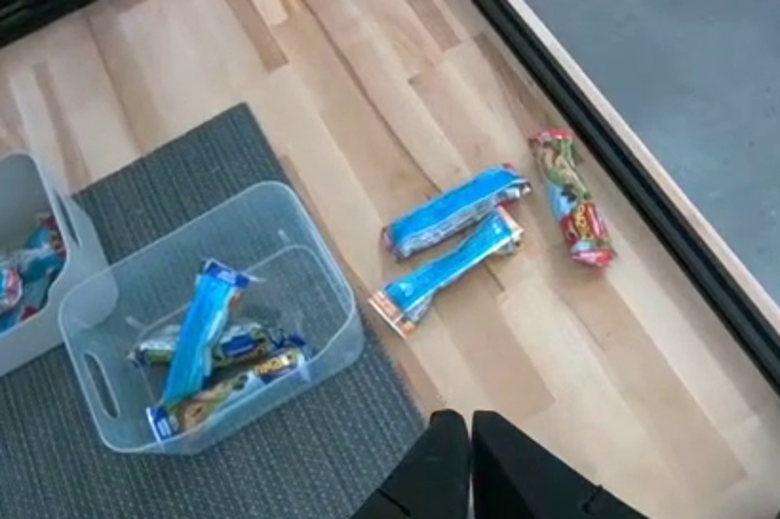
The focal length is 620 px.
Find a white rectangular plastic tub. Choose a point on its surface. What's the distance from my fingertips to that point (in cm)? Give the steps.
Where the fingertips would meet: at (480, 444), depth: about 10.9 cm
White rectangular plastic tub: at (257, 234), depth: about 50.7 cm
Forward = object depth - fingertip depth = 50.7 - 10.9 = 39.8 cm
Right of the fingertips: about -14.3 cm
Down from the fingertips: about -10.3 cm
Straight-line distance = sqrt(forward^2 + right^2 + down^2) = sqrt(39.8^2 + (-14.3)^2 + (-10.3)^2) = 43.5 cm
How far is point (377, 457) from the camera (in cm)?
46.9
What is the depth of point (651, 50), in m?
1.579
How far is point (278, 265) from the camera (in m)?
0.525
